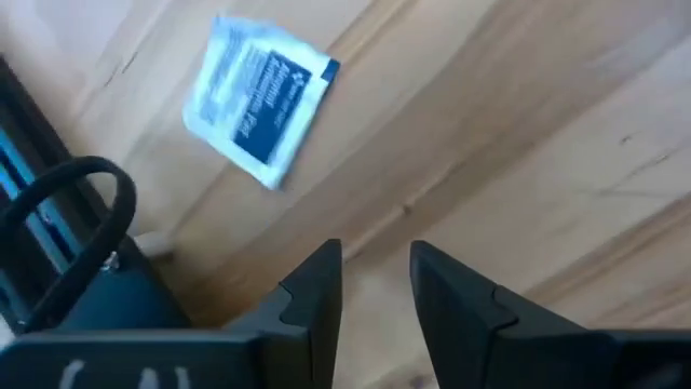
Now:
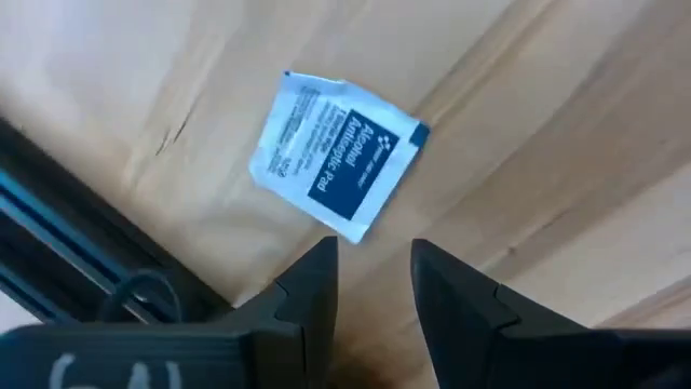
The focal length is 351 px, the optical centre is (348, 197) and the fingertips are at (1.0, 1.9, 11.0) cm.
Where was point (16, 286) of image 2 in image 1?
out of view
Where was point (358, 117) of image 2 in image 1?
[277, 57]
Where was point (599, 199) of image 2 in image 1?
[488, 156]
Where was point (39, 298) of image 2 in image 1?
out of view
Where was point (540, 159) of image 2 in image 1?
[435, 104]
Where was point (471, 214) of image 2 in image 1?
[373, 159]
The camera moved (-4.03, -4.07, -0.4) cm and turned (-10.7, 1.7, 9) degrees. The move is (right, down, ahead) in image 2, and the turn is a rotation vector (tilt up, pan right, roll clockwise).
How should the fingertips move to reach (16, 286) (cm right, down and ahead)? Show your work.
Match in image 1: out of view, so can't triangulate
Depth by eye ≈ 17.0 cm
Right of the camera ≈ -16.3 cm
Down from the camera ≈ 4.4 cm
From the fingertips = (right, down, depth) - fingertips = (-16.3, 4.4, 17.0) - (1.0, 1.9, 11.0) = (-17.3, 2.5, 6.0) cm
Is that point where the fingertips would close? no
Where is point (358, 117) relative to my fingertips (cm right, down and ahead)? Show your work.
Match in image 1: (277, 57)
Lens distortion: small
Corrected for the turn = (277, 57) rotated by (10.7, -1.7, -9) degrees = (230, -12)
Parallax in y = -12 - 117 = -129 px
Pixels from centre = -12 - 197 = -209 px
Depth = (focal length * move down - pixels from centre * move ahead) / parallax = (351 * (-4.07) - (-209) * (-0.4)) / (-129) = (-1428.57 - 83.6) / (-129) = -1512.17 / (-129) = 11.7 cm
Right of the camera = (x - centre x) * depth / focal length = (358 - 348) * 11.7 / 351 = 0.3 cm
Down from the camera = (y - centre y) * depth / focal length = (117 - 197) * 11.7 / 351 = -2.7 cm
From the fingertips = (right, down, depth) - fingertips = (0.3, -2.7, 11.7) - (1.0, 1.9, 11.0) = (-0.7, -4.6, 0.7) cm
Is that point where the fingertips would close? no
